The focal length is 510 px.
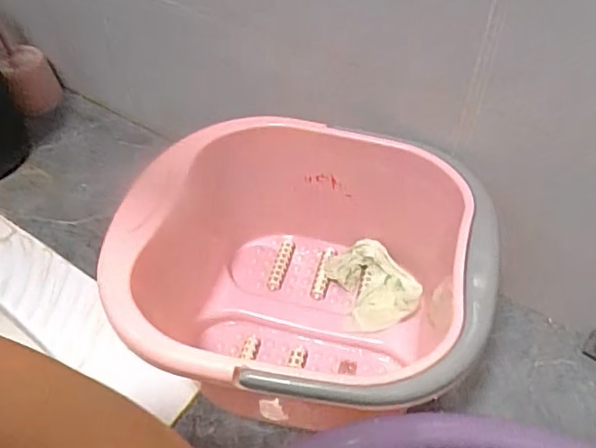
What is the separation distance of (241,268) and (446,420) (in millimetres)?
398

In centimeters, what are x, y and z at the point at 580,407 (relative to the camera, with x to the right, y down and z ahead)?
(33.2, 21.6, 60.4)

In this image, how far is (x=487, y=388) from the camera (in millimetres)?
627

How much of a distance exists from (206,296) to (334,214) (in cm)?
20.9

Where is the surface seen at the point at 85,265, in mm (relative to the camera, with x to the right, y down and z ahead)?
(-337, 65, 813)

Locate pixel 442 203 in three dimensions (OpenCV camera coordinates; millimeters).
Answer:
(183, -26, 650)

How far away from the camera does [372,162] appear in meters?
0.63

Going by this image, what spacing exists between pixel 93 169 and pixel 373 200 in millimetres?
554

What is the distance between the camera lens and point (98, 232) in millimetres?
841

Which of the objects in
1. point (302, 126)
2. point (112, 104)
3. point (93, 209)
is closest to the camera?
point (302, 126)

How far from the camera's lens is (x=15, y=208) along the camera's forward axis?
35.48 inches

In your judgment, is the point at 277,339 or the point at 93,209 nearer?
the point at 277,339

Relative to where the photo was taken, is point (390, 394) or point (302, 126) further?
point (302, 126)

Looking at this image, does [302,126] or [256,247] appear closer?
[302,126]

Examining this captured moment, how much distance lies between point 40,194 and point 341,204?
0.57 metres

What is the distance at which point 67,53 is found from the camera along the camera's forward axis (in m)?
1.05

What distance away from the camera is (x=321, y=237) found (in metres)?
0.76

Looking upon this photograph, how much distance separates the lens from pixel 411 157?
0.61 m

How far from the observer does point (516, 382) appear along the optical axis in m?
0.63

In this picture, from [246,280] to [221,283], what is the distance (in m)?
0.04

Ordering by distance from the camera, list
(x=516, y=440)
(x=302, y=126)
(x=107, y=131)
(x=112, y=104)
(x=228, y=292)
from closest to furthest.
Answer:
(x=516, y=440) → (x=302, y=126) → (x=228, y=292) → (x=107, y=131) → (x=112, y=104)

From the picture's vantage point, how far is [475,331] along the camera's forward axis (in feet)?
1.44

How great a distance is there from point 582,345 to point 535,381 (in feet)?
0.26
